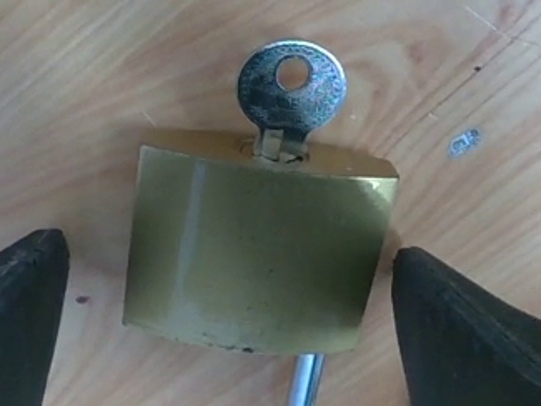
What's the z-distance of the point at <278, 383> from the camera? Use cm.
Around 17 cm.

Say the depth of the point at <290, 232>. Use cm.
Around 13 cm.

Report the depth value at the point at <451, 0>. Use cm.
Around 13 cm.

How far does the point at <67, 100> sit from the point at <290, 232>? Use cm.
Around 5 cm.

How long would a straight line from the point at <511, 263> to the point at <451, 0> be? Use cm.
Around 6 cm.

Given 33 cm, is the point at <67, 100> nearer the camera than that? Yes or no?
Yes.

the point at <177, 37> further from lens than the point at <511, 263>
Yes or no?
No.

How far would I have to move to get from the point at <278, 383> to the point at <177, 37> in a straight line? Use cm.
Around 8 cm.

